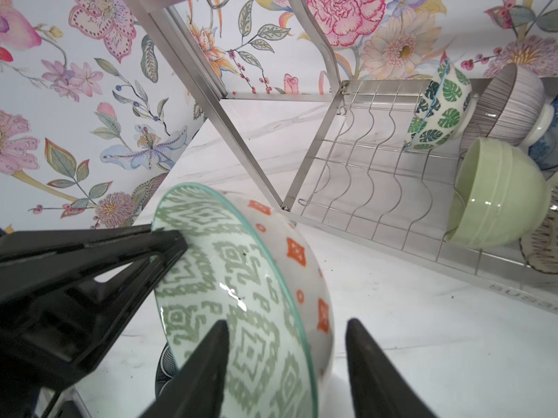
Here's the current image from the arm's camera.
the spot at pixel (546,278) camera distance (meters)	0.26
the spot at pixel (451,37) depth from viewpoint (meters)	0.37
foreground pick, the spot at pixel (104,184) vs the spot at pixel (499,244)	spot at pixel (499,244)
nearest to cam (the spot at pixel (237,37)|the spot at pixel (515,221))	spot at pixel (515,221)
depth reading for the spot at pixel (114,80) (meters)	0.55
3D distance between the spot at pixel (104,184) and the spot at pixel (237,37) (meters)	0.48
